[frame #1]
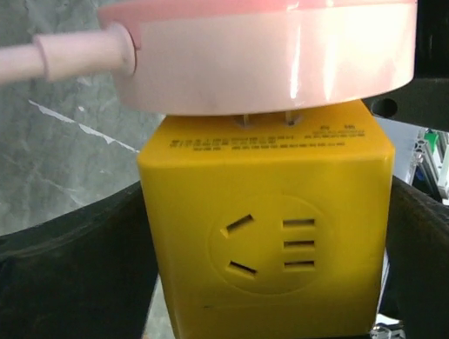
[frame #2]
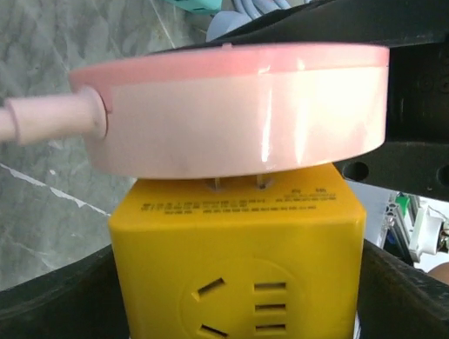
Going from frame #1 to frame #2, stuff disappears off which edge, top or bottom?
bottom
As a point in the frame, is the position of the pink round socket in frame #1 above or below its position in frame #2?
above
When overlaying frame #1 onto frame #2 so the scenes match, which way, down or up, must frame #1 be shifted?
down
